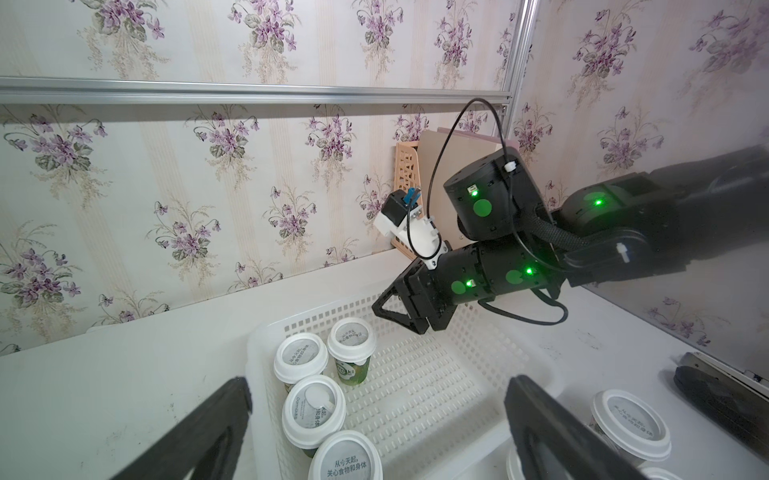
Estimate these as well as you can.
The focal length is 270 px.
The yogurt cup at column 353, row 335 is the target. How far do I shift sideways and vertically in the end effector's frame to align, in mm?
To line the gripper up with the yogurt cup at column 353, row 335 in its own frame, it should move 38 mm to the left and 216 mm down.
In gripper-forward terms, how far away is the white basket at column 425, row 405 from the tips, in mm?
That'd be 184 mm.
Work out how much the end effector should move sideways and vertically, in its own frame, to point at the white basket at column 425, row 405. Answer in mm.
You'd move 67 mm to the right and 295 mm down.
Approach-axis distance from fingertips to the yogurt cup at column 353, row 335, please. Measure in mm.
The yogurt cup at column 353, row 335: 233 mm.
